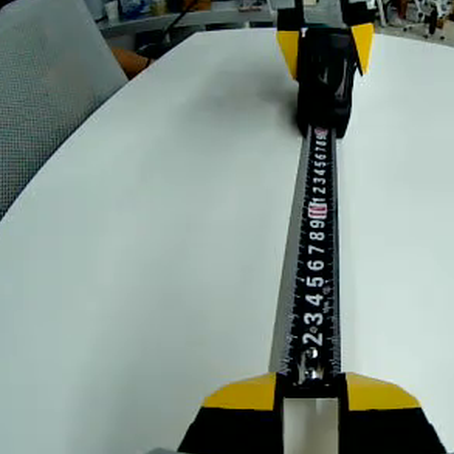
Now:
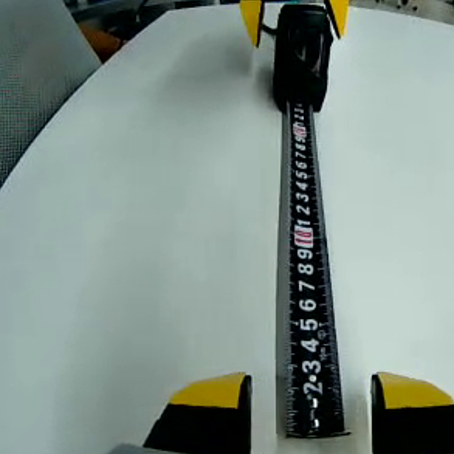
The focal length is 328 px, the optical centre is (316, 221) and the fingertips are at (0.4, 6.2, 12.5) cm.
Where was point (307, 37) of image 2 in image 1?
[330, 60]
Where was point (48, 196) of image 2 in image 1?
[67, 205]
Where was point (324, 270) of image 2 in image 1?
[333, 291]
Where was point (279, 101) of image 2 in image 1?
[301, 125]
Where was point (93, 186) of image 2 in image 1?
[112, 199]
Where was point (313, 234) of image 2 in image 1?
[326, 259]
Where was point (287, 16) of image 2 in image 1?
[311, 38]
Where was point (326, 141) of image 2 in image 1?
[347, 168]
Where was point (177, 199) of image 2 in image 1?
[195, 217]
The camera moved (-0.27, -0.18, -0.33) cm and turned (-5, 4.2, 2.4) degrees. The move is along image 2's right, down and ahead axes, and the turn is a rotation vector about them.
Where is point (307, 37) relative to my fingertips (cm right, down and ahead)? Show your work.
In image 1: (330, 60)
Lens distortion: too large to triangulate
Estimated depth ≈ 23.0 cm
Right of the camera ≈ -0.7 cm
Down from the camera ≈ -14.5 cm
From the fingertips = (right, down, depth) - fingertips = (-0.7, -14.5, 23.0) - (0.4, 6.2, 12.5) = (-1.1, -20.7, 10.5) cm
Between the fingers? no
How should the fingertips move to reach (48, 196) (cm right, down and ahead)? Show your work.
In image 1: (67, 205)
Lens distortion: too large to triangulate
Estimated depth ≈ 18.9 cm
Right of the camera ≈ -20.5 cm
Down from the camera ≈ -2.0 cm
From the fingertips = (right, down, depth) - fingertips = (-20.5, -2.0, 18.9) - (0.4, 6.2, 12.5) = (-20.9, -8.2, 6.4) cm
Between the fingers? no
